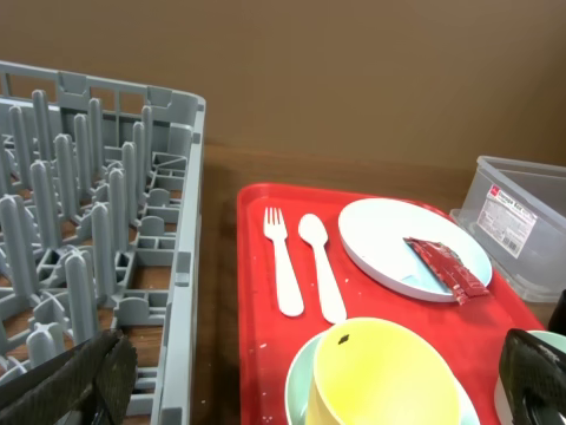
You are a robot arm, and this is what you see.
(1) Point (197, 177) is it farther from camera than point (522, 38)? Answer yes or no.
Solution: no
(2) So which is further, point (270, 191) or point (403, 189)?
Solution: Between point (270, 191) and point (403, 189), the one lying at greater depth is point (403, 189).
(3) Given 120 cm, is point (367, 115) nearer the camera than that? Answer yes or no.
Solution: yes
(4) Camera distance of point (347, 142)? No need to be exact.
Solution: The scene depth at point (347, 142) is 66 cm.
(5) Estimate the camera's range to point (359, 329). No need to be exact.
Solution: Relative to the camera, point (359, 329) sits at a depth of 21 cm.
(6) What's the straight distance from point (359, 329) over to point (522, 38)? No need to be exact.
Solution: The 3D distance between point (359, 329) and point (522, 38) comes to 64 cm.
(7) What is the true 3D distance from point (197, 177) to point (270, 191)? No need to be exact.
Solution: Going straight from point (197, 177) to point (270, 191) covers 20 cm.
